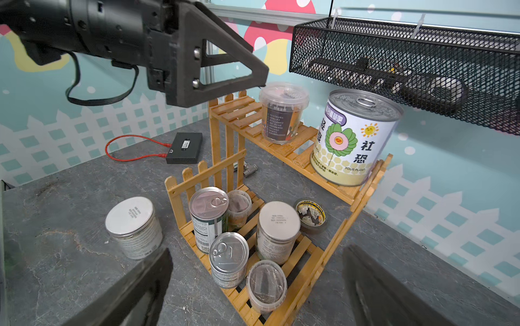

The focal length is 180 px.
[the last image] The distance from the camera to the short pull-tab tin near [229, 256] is 0.346 meters.
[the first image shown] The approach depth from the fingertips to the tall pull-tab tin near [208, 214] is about 0.196 meters.
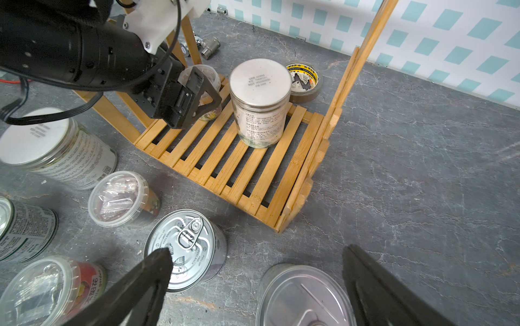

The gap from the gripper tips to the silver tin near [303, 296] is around 0.081 meters.
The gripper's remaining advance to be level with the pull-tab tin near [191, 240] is 0.076 meters.
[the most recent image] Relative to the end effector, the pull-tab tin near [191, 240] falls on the left.
